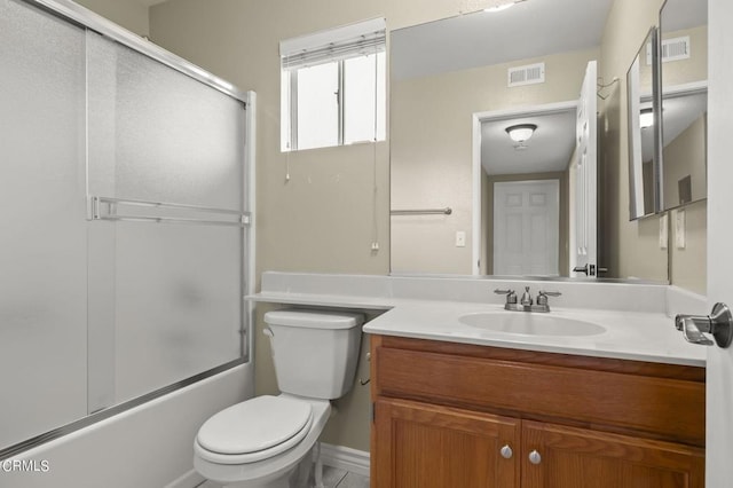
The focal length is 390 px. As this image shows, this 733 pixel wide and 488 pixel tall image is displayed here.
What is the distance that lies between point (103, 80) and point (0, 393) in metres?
1.09

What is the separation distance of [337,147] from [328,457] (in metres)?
1.55

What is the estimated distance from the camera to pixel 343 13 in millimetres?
1907

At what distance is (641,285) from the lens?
143 centimetres

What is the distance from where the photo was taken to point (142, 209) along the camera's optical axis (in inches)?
61.5

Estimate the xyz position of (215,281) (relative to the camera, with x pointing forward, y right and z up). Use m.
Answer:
(1.93, -0.75, -0.19)

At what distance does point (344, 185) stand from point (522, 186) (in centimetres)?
83

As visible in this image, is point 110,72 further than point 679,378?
Yes

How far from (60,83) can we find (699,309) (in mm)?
2081

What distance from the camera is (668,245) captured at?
52.4 inches

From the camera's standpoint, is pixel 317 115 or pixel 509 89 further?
pixel 317 115

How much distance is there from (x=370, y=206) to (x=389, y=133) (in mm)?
357

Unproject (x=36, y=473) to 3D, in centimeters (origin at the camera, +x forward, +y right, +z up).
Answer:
(120, -102, -71)

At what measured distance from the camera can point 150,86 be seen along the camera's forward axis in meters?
1.60

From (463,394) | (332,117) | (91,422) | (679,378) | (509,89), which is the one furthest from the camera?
(332,117)

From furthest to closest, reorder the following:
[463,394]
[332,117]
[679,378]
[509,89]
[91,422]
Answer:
[332,117]
[509,89]
[91,422]
[463,394]
[679,378]

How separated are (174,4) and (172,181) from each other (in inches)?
53.8

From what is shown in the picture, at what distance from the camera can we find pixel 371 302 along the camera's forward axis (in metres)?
1.71

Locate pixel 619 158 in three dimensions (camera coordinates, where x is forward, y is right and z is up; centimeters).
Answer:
(146, 96, 32)

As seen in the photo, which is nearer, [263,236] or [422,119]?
[422,119]

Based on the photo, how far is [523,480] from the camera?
1.06 meters

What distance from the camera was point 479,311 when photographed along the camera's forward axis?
1.52 metres

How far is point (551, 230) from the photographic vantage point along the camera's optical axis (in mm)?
1596
